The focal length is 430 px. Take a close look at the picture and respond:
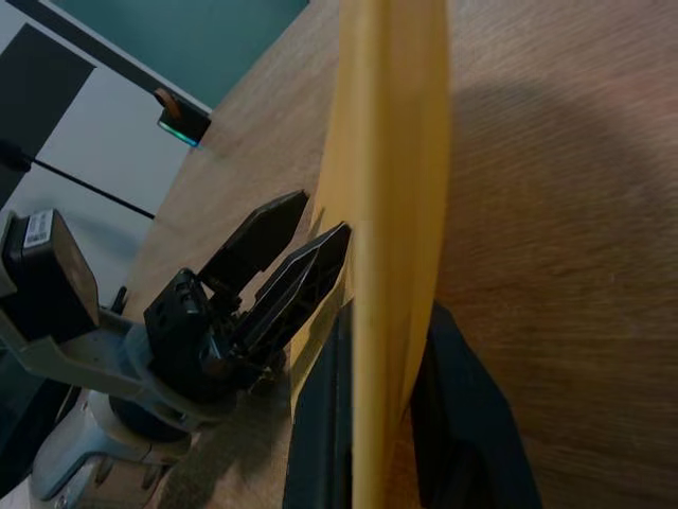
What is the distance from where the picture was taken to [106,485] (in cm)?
22.1

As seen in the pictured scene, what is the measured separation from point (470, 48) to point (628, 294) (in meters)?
0.159

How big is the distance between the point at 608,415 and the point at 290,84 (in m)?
0.466

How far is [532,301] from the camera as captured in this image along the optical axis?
0.422ft

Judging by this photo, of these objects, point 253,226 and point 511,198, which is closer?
point 511,198

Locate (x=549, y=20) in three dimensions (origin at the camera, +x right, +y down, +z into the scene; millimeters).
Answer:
(88, -97, 183)

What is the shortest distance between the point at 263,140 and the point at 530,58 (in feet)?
1.095

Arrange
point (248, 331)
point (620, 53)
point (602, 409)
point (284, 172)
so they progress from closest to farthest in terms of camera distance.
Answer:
point (602, 409), point (620, 53), point (248, 331), point (284, 172)

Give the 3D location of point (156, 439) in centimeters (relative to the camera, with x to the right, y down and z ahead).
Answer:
(-9.6, 9.8, 22.3)

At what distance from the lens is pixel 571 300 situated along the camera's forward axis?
120mm

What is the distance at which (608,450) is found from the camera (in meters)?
0.097

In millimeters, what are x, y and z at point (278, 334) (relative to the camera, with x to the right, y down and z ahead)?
(-26, 35, 177)

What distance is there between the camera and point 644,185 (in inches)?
4.66

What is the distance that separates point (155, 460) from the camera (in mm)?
225

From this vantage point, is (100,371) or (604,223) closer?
(604,223)

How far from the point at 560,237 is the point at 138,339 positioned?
185mm

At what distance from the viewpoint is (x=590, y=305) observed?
115mm

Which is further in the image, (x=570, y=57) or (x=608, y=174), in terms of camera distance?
(x=570, y=57)

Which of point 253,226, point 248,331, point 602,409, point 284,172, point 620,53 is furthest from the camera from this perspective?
point 284,172

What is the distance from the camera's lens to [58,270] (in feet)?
0.557

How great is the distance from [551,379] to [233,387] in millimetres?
140

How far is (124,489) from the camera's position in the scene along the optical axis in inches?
8.96

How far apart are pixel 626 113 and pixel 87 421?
0.868 feet
